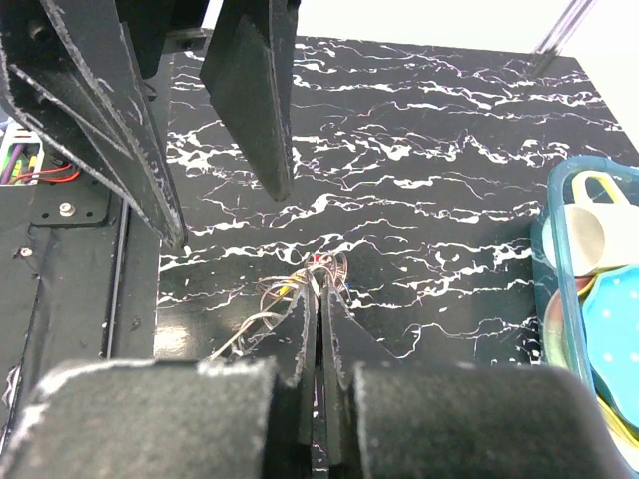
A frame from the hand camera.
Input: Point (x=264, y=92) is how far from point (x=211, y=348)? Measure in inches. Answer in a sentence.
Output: The direct distance between point (x=211, y=348) and point (x=264, y=92) works out to 10.5 in.
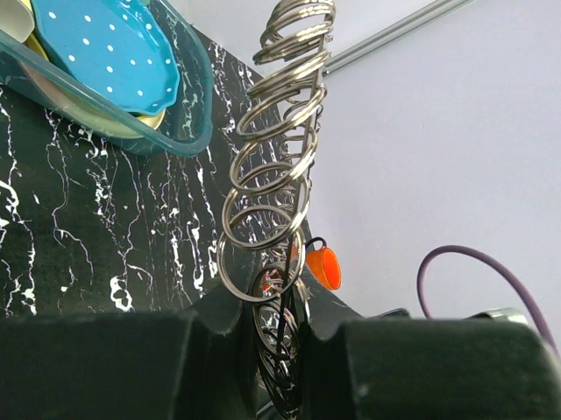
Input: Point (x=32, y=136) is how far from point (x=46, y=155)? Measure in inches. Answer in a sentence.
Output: The direct distance between point (x=46, y=155) and point (x=32, y=136) works out to 0.9 in.
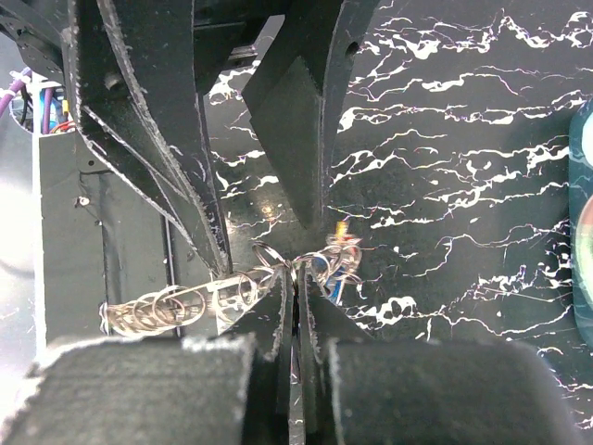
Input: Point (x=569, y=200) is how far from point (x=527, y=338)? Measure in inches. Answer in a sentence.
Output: The direct distance between point (x=527, y=338) and point (x=569, y=200) works out to 6.5 in.
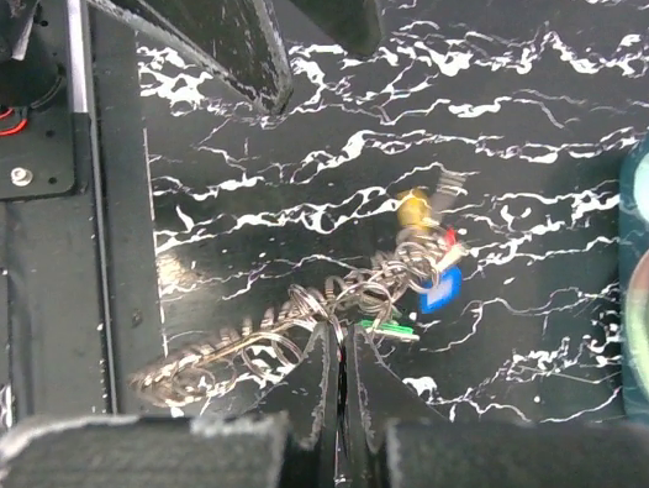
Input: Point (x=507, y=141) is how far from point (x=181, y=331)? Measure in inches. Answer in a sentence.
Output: The direct distance between point (x=181, y=331) and point (x=507, y=141) works out to 13.3 in.
